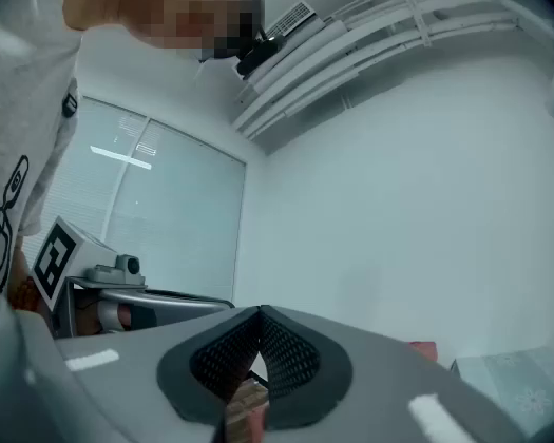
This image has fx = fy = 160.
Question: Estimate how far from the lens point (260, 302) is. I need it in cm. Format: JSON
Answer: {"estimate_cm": 146.7}

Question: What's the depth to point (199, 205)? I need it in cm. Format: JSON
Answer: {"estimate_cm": 123.0}

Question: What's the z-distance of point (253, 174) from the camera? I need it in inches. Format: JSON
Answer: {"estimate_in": 66.0}

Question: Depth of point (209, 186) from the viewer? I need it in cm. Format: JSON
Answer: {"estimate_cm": 130.9}

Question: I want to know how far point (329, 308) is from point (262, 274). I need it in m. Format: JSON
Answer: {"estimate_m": 0.748}

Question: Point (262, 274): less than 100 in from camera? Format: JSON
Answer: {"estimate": true}

